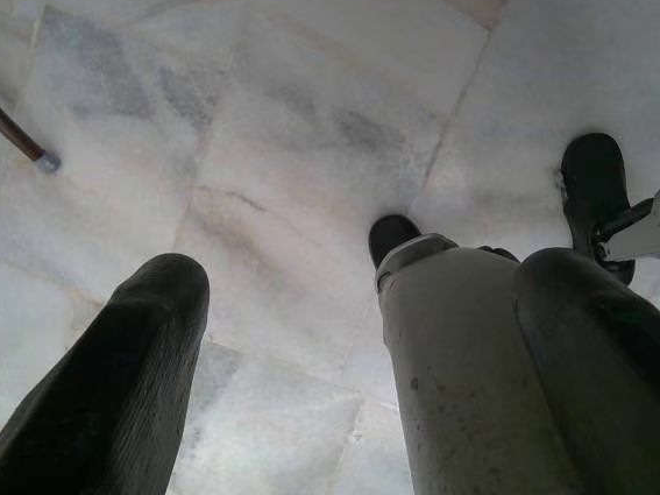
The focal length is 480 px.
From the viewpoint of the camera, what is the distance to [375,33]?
56.9cm

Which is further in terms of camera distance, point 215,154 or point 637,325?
point 215,154

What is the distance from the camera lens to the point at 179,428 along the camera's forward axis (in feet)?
0.27

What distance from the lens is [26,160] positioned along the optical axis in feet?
2.06

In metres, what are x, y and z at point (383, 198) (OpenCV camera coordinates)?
(0.067, -0.061, 0.591)

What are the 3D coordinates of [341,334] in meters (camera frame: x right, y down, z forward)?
(0.015, 0.115, 0.618)

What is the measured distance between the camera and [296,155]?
1.948 feet

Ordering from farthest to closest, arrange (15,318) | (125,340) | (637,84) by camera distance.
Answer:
1. (15,318)
2. (637,84)
3. (125,340)

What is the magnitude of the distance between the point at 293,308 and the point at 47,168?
1.211ft

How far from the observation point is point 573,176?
0.55 metres

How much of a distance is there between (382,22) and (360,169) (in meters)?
0.18

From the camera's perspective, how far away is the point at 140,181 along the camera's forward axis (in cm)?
61.7

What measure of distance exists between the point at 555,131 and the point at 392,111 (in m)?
0.20

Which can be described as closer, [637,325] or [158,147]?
[637,325]

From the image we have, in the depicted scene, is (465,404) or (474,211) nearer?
(465,404)

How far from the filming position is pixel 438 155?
0.58 metres

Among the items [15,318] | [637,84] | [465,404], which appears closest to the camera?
[465,404]

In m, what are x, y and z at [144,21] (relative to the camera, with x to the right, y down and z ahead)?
(-0.233, -0.285, 0.591)

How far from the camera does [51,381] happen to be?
64 millimetres

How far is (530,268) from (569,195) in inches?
20.66

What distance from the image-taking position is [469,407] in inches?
4.33

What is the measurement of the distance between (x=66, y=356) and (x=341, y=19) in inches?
23.02

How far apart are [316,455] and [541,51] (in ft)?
1.94
